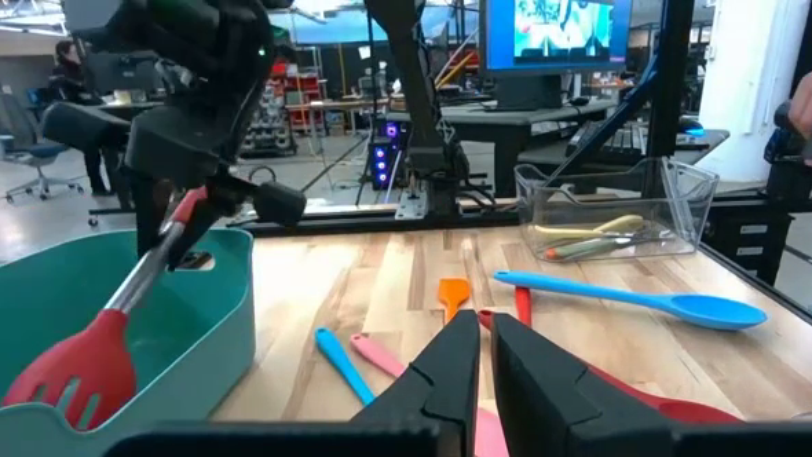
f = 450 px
What is the projected distance from the fingertips to the red slotted spatula near (81, 365) along the approach direction?
around 0.133 meters
Which horizontal and vertical shift centers the end effector on the red slotted spatula near (81, 365)?
left 0.232 meters, down 0.103 meters
